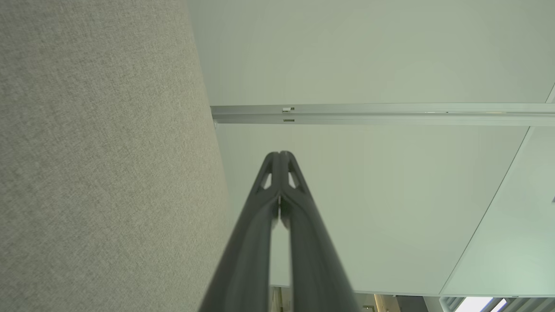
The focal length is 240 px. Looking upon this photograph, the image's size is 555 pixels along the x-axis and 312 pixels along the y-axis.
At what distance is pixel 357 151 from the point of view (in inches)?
28.78

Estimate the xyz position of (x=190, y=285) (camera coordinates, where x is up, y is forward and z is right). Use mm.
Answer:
(-172, 309, -115)

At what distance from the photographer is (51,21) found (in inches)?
4.90

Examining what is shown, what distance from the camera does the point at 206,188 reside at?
1.197ft

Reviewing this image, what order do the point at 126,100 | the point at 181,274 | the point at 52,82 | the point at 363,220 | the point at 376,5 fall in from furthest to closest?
1. the point at 363,220
2. the point at 376,5
3. the point at 181,274
4. the point at 126,100
5. the point at 52,82

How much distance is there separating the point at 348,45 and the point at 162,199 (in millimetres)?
530

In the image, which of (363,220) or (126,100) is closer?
(126,100)

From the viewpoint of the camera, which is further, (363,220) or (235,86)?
(363,220)

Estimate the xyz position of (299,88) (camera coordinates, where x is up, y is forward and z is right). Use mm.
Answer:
(185, 638, 62)

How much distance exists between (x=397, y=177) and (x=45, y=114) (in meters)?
0.836

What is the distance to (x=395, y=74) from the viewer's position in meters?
0.580

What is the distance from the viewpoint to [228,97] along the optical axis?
68.8 cm

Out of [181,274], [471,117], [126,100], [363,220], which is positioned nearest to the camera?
[126,100]

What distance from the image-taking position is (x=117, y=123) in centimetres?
18.0

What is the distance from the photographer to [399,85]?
0.594 metres

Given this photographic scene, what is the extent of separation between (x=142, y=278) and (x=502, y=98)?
828 mm

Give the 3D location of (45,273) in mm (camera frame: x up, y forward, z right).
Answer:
(-70, 130, -136)

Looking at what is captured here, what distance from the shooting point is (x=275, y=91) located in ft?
2.145

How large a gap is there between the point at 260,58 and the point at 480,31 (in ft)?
1.660

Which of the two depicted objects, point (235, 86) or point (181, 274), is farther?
point (235, 86)

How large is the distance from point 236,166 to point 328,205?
0.365m

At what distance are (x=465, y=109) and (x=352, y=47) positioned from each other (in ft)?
1.126

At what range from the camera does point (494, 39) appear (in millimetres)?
502
